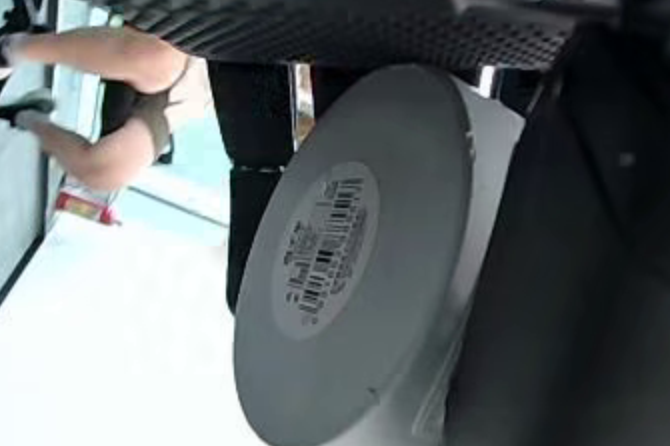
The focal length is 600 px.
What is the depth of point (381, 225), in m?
0.08
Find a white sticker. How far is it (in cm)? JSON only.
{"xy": [329, 239], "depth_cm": 9.2}
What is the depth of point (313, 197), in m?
0.10
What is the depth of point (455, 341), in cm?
6.9
